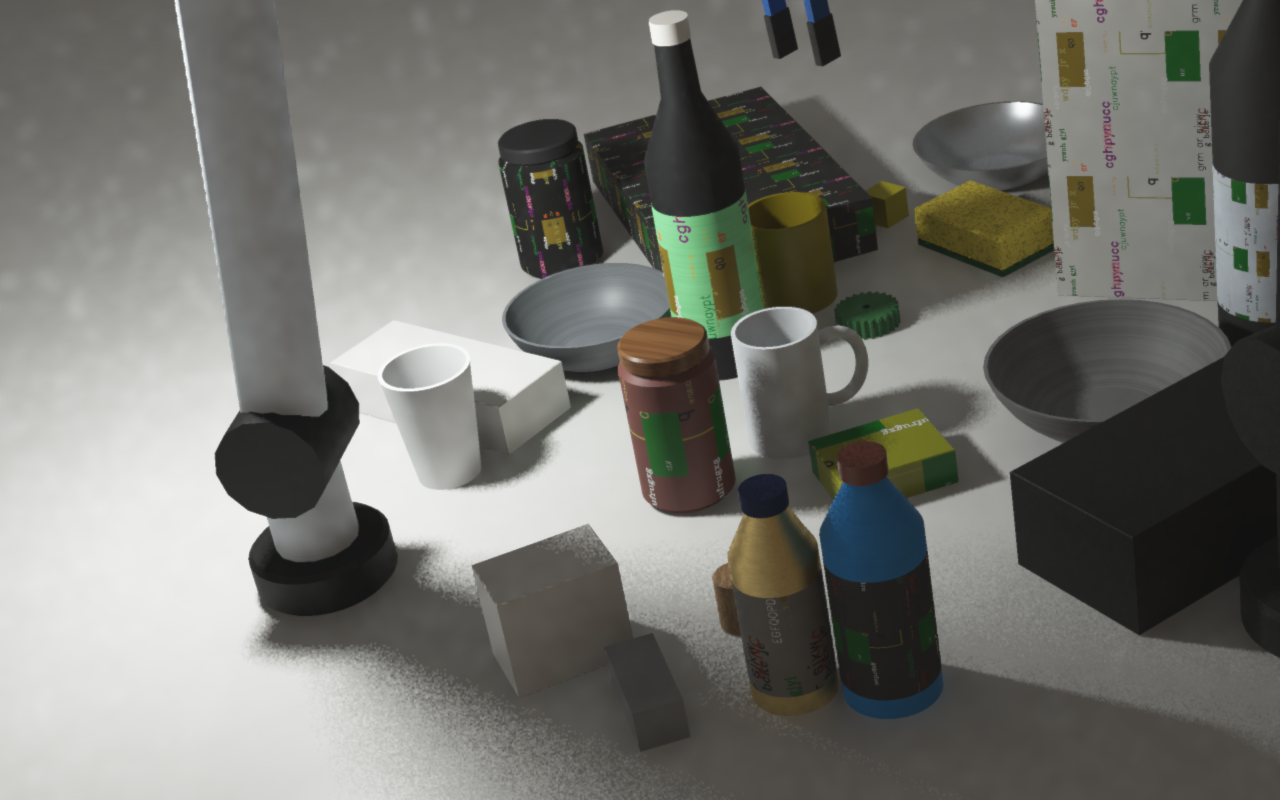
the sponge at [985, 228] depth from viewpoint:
6 ft.
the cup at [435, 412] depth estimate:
5 ft.
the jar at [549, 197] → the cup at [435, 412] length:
1 ft.
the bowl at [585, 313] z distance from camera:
6 ft.
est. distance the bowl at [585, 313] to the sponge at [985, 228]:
1 ft.
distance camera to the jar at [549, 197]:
6 ft.
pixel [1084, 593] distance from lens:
5 ft.
